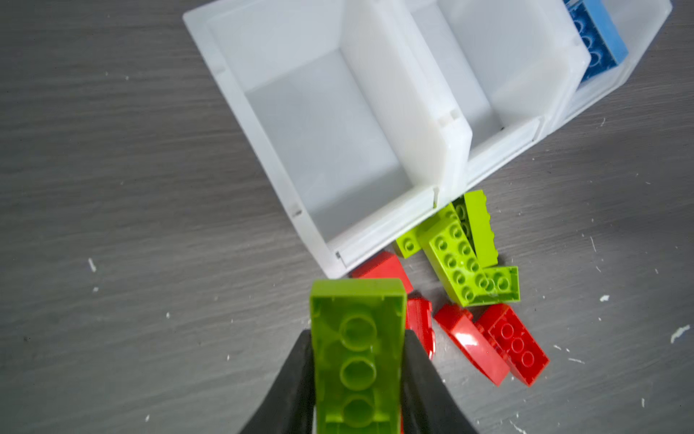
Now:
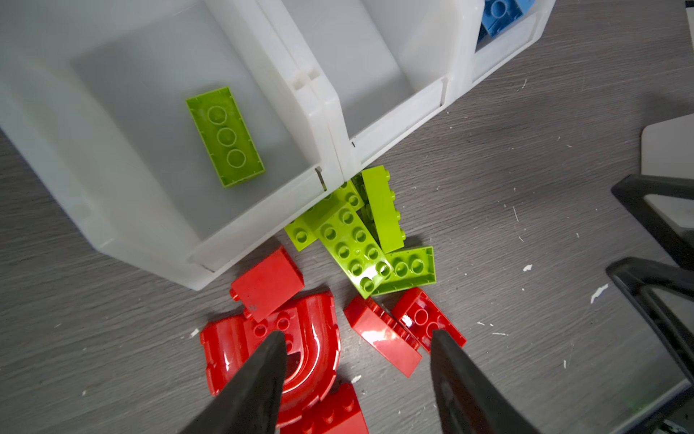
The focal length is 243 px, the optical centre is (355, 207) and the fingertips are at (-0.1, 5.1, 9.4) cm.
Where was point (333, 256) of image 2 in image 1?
[441, 264]
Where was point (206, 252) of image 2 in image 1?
[346, 249]
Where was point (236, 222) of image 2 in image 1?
[369, 227]
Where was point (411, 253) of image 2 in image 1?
[497, 271]
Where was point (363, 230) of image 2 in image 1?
[467, 244]
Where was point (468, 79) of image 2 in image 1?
[561, 118]
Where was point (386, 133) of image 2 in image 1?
[488, 162]
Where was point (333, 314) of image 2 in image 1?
[429, 318]
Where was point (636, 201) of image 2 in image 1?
out of view
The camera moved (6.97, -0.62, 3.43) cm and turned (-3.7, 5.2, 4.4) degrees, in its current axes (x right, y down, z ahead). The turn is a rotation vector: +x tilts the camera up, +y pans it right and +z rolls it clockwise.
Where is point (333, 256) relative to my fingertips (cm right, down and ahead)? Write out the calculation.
In image 1: (441, 264)
Lens distortion: small
Without the rotation = (441, 264) rotated by (3.7, -5.2, -4.4) degrees = (419, 241)
Shift in x = 419 − 333 = 86 px
Pixels from centre = 419 − 355 = 64 px
Depth = (focal length × move right − pixels from centre × move ahead) ÷ shift = (243 × 6.97 − 64 × 3.43) ÷ 86 = (1693.71 − 219.52) ÷ 86 = 1474.19 ÷ 86 = 17.1 cm
Right of the camera ≈ -1.6 cm
Down from the camera ≈ 3.2 cm
From the fingertips = (right, down, depth) − fingertips = (-1.6, 3.2, 17.1) − (-0.1, 5.1, 9.4) = (-1.5, -1.9, 7.7) cm
Between the fingers? no
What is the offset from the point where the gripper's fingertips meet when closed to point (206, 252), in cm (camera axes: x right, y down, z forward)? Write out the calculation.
In image 1: (346, 249)
Lens distortion: small
Without the rotation = (346, 249) rotated by (3.7, -5.2, -4.4) degrees = (327, 235)
Shift in x = 327 − 206 = 121 px
Pixels from centre = 327 − 355 = -28 px
Depth = (focal length × move right − pixels from centre × move ahead) ÷ shift = (243 × 6.97 − (-28) × 3.43) ÷ 121 = (1693.71 − (-96.04)) ÷ 121 = 1789.75 ÷ 121 = 14.8 cm
Right of the camera = (x − centre x) × depth ÷ focal length = (206 − 355) × 14.8 ÷ 243 = -9.1 cm
Down from the camera = (y − centre y) × depth ÷ focal length = (252 − 207) × 14.8 ÷ 243 = 2.7 cm
From the fingertips = (right, down, depth) − fingertips = (-9.1, 2.7, 14.8) − (-0.1, 5.1, 9.4) = (-9.0, -2.4, 5.4) cm
Between the fingers? no
